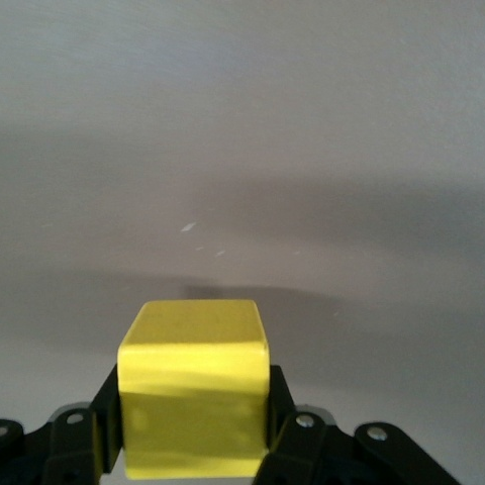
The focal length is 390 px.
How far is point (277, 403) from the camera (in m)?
0.127
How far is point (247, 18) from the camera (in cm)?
16.7
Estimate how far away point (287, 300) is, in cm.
20.6
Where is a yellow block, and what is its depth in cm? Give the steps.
Pixel: (194, 356)
Edges: (119, 390), (268, 386)
Size in pixels = sqrt((268 - 119)^2 + (390 - 386)^2) = 149 px
Actual size ≈ 5.0 cm
Distance = focal length * actual size / size in pixels = 390 * 5.0 / 149 = 13.1 cm
